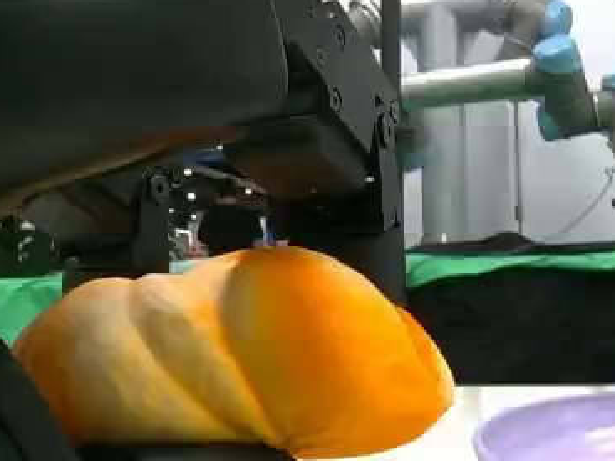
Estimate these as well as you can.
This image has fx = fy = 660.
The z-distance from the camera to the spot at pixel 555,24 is 1.61 m.
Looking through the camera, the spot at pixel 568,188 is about 1.82 m away.
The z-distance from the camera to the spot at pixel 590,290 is 0.77 m.
